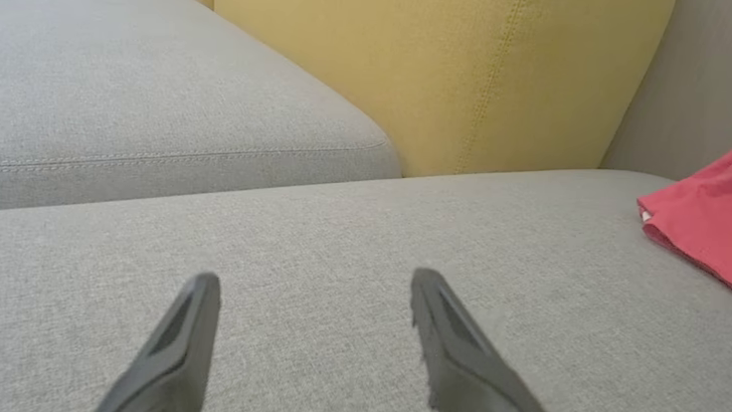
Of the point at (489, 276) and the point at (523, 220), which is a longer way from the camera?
the point at (523, 220)
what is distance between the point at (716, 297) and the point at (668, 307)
2.3 inches
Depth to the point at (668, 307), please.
12.3 inches
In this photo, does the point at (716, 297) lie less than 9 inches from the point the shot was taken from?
no
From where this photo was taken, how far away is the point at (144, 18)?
34.2 inches
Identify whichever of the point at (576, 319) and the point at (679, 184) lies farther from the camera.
the point at (679, 184)
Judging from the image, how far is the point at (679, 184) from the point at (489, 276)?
9.3 inches
